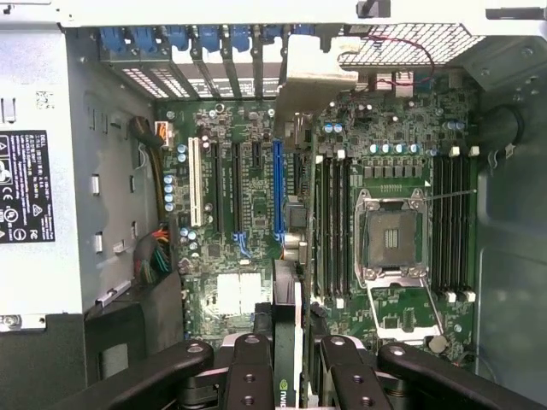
the motherboard at (239, 295) distance from lens (millimeters) = 343
the gpu at (288, 300) distance from lens (millimeters) = 131
the surface at (389, 84) distance from lens (millimeters) = 308
